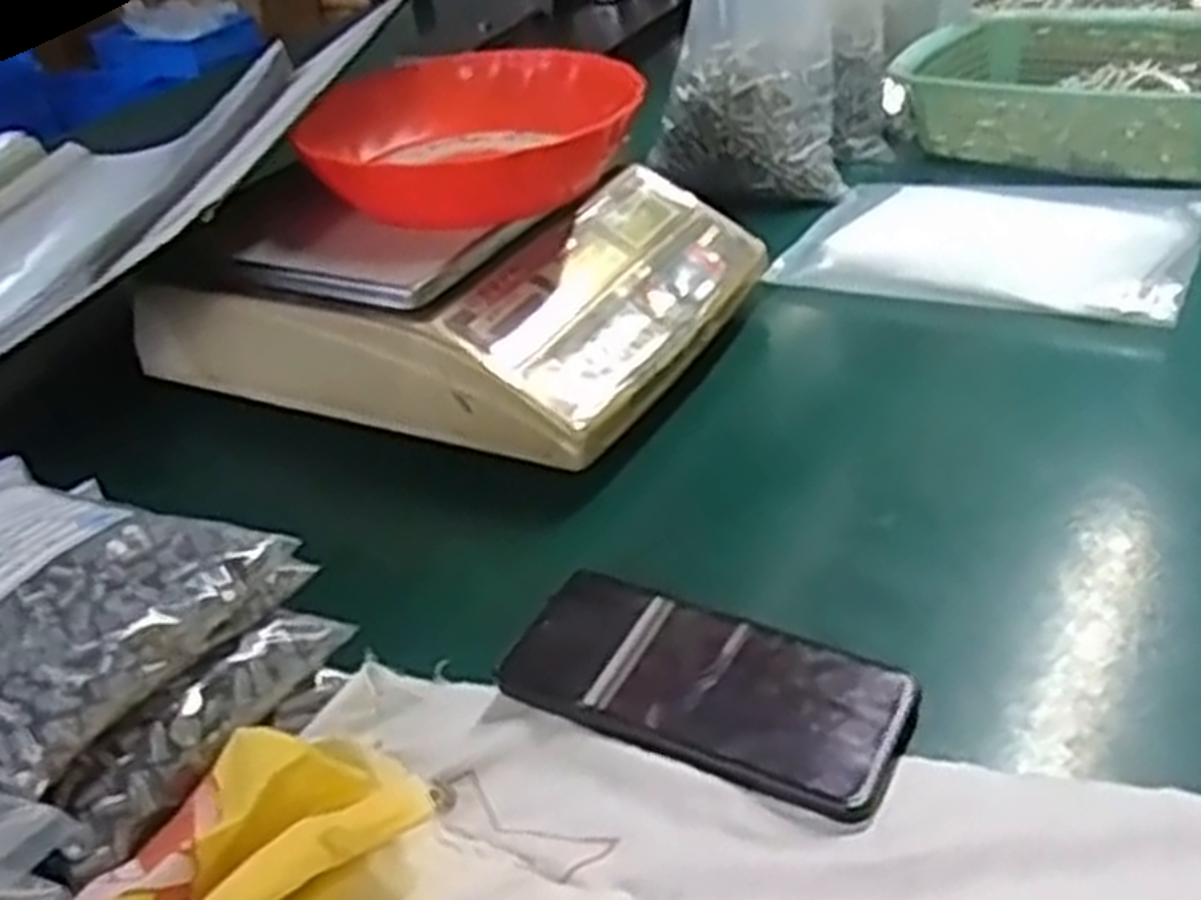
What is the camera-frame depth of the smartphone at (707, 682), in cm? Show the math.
Edges: (529, 625), (899, 757)
True size across the view ≈ 16.1 cm
Size in pixels = √((899 - 529)² + (757 - 625)²) = 393 px
Focal length ≈ 1210 px
Distance = focal length · true size / size in pixels = 1210 · 16.1 / 393 = 49.6 cm
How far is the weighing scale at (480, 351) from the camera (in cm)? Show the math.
Edges: (142, 371), (767, 259)
True size across the view ≈ 40.8 cm
Size in pixels = √((767 - 142)² + (371 - 259)²) = 635 px
Distance = focal length · true size / size in pixels = 1210 · 40.8 / 635 = 77.7 cm
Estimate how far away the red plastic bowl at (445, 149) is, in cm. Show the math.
Edges: (289, 136), (645, 95)
True size across the view ≈ 22.6 cm
Size in pixels = √((645 - 289)² + (136 - 95)²) = 358 px
Distance = focal length · true size / size in pixels = 1210 · 22.6 / 358 = 76.4 cm
